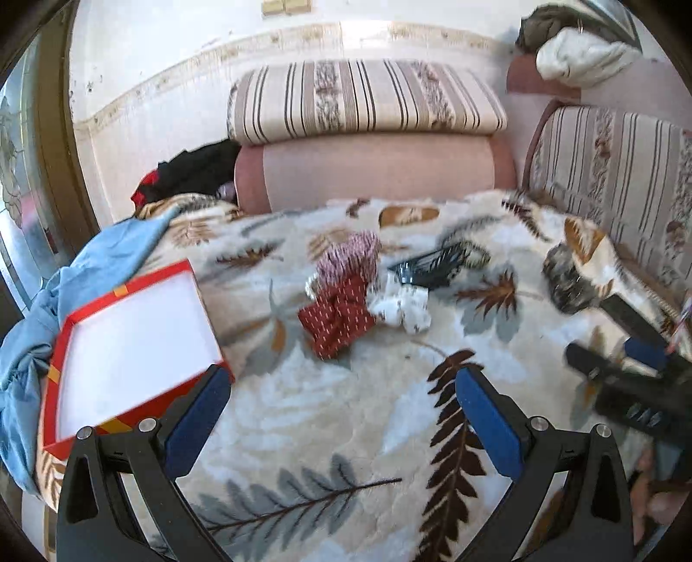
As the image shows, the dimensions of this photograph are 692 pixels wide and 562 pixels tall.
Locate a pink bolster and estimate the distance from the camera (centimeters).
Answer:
[376, 173], 61.4 centimeters

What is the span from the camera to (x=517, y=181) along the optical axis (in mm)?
630

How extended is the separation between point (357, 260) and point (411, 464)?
19.7 centimetres

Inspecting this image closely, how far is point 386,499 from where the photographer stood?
5.32 inches

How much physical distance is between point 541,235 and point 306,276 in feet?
1.486

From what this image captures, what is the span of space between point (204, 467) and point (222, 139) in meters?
0.912

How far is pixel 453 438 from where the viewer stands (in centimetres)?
16.6

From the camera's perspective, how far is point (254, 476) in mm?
150

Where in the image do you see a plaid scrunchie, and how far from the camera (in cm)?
[348,255], 27.2 cm

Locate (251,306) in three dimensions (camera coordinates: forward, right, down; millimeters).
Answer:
(317, -116, 21)

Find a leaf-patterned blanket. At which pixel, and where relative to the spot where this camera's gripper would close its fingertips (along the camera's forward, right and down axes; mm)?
(355, 415), offset (64, 9, 65)

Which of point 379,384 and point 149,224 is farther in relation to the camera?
point 149,224

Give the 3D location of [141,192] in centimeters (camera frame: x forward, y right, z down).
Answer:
(73.1, -75.7, -36.4)

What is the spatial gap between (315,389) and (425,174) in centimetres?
59.5

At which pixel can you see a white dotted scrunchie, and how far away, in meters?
(407,305), 0.248 meters

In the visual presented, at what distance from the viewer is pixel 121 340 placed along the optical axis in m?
0.258

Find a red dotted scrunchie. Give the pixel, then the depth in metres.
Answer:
(340, 318), 0.237 metres

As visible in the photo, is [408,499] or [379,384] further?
[379,384]

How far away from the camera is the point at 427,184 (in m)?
0.624

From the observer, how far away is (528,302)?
28.0 centimetres

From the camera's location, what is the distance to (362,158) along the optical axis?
598 millimetres
